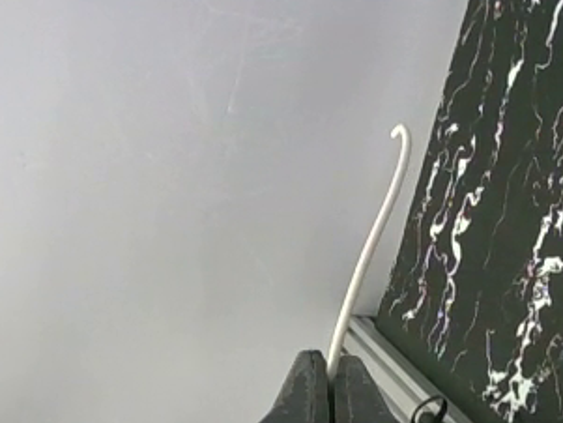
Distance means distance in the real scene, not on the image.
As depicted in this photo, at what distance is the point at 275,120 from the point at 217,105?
0.068 metres

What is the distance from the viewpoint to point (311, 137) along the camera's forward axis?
850 millimetres

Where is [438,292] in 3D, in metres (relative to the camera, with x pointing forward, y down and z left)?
(0.770, 0.087, -0.169)

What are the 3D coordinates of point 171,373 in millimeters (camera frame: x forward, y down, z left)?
(891, 197, 133)

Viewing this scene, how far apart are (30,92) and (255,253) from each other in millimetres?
301

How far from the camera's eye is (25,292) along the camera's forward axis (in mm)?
802

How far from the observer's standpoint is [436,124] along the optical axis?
0.810m

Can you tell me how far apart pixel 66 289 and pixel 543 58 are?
0.545 metres

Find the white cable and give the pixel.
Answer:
(369, 247)

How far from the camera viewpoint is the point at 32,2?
0.715 m

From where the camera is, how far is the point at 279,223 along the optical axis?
0.873 metres

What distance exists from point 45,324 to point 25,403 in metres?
0.102

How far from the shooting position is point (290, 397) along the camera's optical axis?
0.363ft

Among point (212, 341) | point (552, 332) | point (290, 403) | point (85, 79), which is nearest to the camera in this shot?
point (290, 403)

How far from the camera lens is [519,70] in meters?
0.696

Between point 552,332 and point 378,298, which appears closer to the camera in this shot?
point 552,332

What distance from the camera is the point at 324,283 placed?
3.016ft

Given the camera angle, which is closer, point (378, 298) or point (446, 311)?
point (446, 311)
